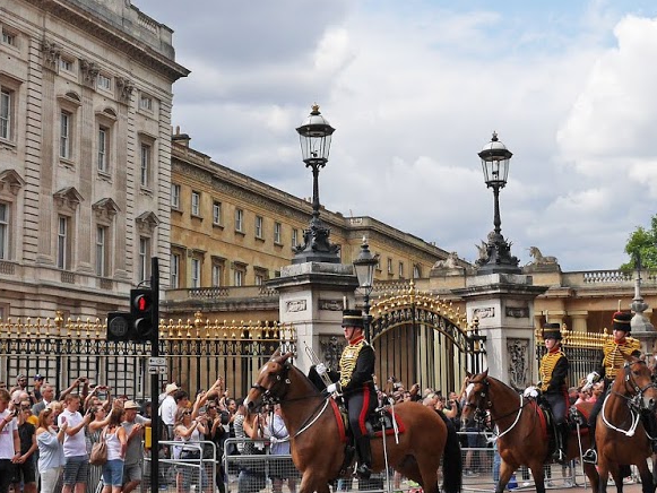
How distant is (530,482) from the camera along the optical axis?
2414 centimetres

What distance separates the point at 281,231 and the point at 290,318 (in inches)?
2112

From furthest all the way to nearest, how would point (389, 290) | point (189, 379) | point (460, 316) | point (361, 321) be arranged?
point (389, 290)
point (189, 379)
point (460, 316)
point (361, 321)

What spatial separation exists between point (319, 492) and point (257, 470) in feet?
23.1

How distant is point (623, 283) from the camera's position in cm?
5623

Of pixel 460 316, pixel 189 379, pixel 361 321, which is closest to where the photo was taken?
pixel 361 321

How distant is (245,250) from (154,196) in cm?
1629

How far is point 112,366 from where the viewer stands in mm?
31713

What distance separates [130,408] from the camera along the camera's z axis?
66.6 ft

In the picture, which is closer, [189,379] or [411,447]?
[411,447]

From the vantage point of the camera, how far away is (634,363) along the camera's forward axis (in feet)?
48.6

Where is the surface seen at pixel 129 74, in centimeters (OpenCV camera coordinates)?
(-901, -780, 5221)

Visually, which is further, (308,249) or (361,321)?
(308,249)

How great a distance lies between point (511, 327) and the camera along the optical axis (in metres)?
24.0

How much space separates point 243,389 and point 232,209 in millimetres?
41859

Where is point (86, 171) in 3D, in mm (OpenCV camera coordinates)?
(-10370, -3221, 49446)

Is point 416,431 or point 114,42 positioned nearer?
point 416,431

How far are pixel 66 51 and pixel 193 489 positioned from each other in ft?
102

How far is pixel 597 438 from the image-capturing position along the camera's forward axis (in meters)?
14.8

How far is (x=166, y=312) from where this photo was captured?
165 ft

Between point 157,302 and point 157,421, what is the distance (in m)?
1.99

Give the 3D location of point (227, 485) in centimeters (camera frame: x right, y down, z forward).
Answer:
(-167, 394, 1917)

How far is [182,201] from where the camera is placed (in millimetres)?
63991
